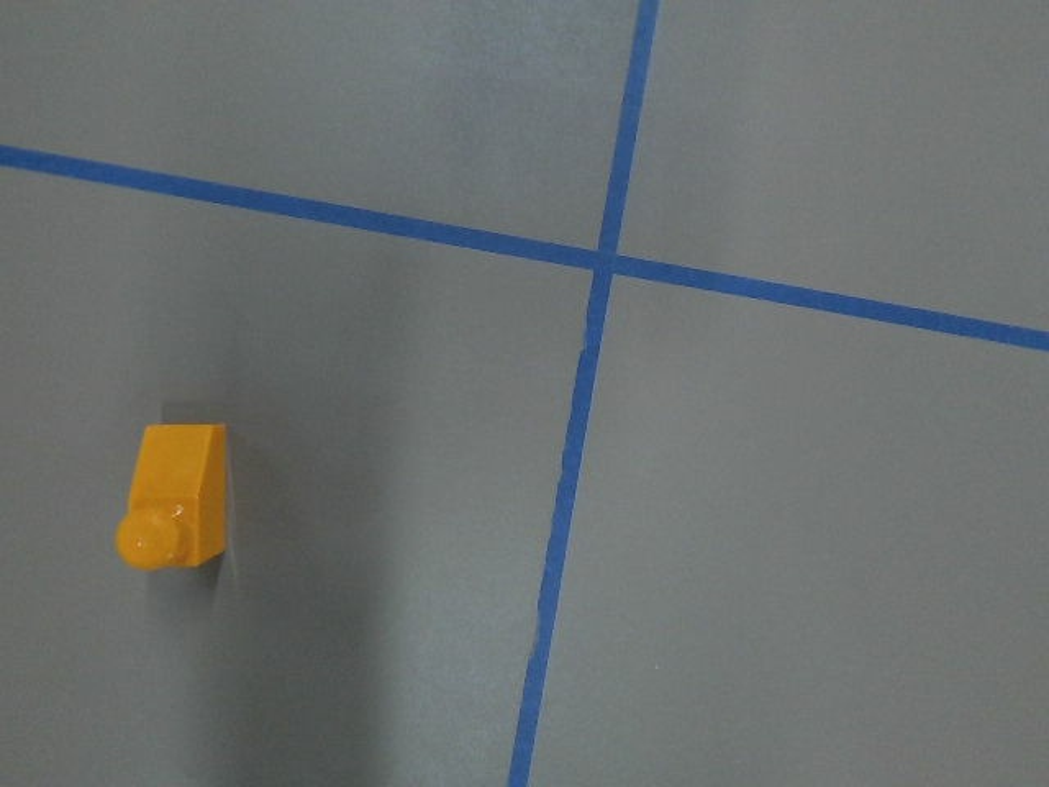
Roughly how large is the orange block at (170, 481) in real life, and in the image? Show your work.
Real span ≈ 6.7 cm
Opposite edges: (170, 425), (170, 566)
Apparent span = 566 − 425 = 141 px
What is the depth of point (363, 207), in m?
0.381
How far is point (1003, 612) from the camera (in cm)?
40.4
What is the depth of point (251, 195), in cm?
37.7
